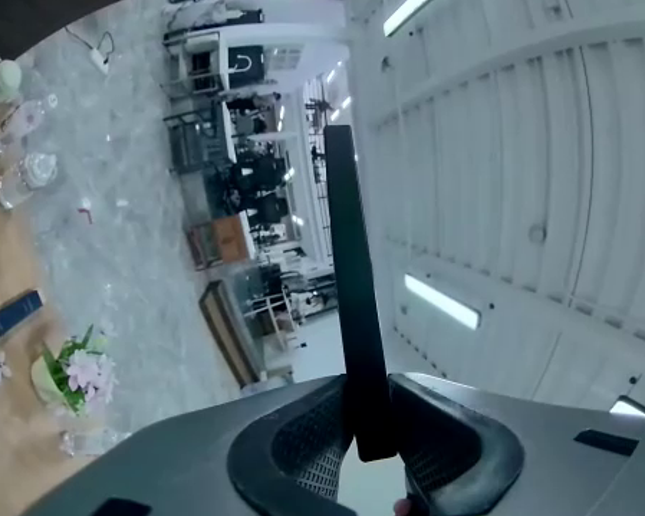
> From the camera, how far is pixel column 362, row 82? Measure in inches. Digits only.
114.0
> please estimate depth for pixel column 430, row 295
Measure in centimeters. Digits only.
219.5
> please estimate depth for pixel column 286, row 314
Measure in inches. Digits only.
157.5
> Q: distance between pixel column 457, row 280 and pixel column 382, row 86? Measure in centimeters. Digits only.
287.1
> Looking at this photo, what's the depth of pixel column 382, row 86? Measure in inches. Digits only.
102.3
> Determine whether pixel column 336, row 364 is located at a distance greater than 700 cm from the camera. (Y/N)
N
